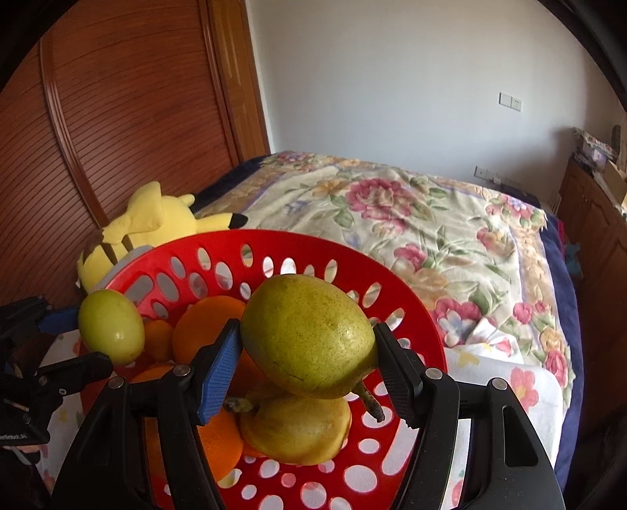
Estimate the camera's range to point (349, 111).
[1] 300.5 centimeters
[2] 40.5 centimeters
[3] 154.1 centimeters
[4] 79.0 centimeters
3
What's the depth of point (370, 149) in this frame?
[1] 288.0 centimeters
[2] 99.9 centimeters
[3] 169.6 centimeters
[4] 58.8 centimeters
3
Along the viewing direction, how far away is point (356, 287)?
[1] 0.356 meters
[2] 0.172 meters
2
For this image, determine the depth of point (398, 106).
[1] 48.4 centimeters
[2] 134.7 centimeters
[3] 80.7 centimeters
2
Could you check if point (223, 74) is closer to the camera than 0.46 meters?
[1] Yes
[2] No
2
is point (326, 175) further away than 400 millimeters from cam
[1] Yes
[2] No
1
